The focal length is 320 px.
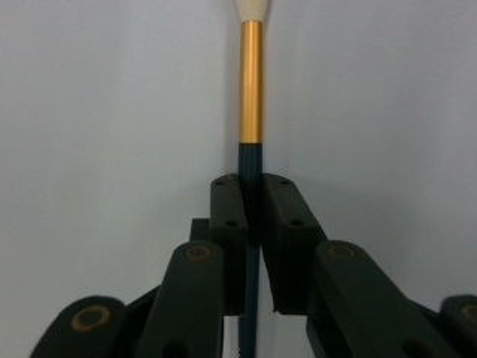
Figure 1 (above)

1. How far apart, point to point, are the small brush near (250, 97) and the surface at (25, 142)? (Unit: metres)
0.077 m
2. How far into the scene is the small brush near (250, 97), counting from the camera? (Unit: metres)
0.103 m
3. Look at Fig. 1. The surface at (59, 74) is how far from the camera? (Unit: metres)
0.103 m
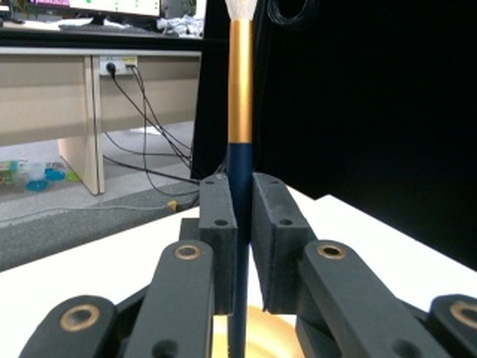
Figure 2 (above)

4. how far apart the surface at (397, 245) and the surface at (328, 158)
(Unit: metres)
0.574 m
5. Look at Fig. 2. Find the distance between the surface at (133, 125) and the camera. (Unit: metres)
1.554 m
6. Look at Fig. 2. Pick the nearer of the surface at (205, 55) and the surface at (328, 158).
the surface at (328, 158)
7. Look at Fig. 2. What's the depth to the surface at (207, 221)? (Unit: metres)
0.078 m
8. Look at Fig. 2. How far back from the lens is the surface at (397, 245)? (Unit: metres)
0.407 m
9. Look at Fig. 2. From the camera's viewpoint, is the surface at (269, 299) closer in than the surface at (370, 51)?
yes
